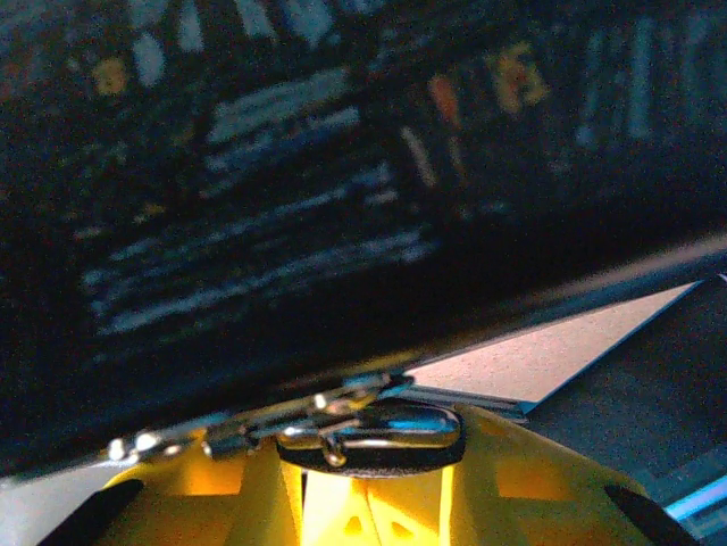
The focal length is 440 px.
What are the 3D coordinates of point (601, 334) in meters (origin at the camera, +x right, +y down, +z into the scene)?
(0.339, 0.089, 0.625)

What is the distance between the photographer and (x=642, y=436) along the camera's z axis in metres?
0.64

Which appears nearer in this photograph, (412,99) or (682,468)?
(412,99)

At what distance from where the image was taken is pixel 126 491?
6.6 cm

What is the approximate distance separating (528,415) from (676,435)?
0.21 metres

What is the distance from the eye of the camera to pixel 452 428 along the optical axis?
71 millimetres

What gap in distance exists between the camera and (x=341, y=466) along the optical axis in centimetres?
6.7

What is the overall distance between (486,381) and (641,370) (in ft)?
0.86

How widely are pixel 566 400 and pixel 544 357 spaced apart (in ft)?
0.56

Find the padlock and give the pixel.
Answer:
(375, 438)

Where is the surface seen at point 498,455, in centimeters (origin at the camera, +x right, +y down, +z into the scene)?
(2.1, 2.9, 7.0)

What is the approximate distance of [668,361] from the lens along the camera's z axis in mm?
640

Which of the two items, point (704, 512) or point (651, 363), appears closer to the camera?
point (704, 512)

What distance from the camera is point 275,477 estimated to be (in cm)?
6.8

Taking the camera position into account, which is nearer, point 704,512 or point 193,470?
point 193,470

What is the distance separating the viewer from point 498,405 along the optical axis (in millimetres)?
679

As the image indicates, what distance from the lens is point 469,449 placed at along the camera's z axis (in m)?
0.07

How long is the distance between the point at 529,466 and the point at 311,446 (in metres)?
0.03
